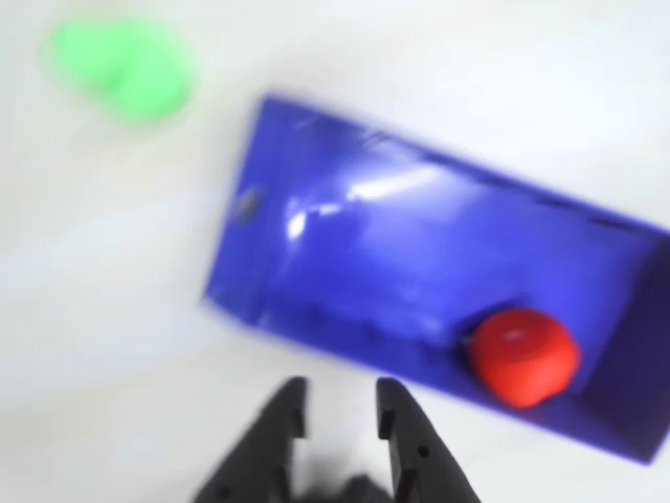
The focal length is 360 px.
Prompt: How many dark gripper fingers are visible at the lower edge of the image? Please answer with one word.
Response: Two

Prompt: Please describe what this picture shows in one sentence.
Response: A blurry view from above shows a blue rectangular box holding a rounded red object, with a bright green object lying nearby on a pale surface and dark gripper fingers at the lower edge.

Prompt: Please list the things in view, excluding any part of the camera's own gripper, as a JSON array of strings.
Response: ["blue box", "rounded red object", "bright green object", "pale surface"]

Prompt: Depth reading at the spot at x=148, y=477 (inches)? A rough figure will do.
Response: approx. 9 inches

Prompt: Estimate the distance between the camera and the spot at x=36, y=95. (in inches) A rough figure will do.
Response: approx. 9 inches

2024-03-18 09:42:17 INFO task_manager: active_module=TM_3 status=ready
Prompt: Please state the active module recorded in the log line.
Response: The active module is TM_3.

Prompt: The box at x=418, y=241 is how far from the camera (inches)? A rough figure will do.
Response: approx. 9 inches

